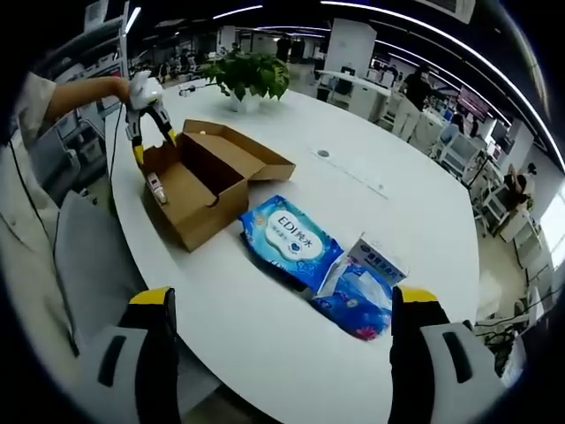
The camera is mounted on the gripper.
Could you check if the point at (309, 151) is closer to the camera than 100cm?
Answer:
Yes
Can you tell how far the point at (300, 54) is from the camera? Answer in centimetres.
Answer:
397.8cm
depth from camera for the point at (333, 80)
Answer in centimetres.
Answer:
344.7cm
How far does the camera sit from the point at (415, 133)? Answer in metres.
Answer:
2.094m
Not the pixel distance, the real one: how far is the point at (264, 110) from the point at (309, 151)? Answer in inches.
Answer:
15.3in
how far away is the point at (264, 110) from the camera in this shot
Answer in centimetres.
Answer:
79.3cm
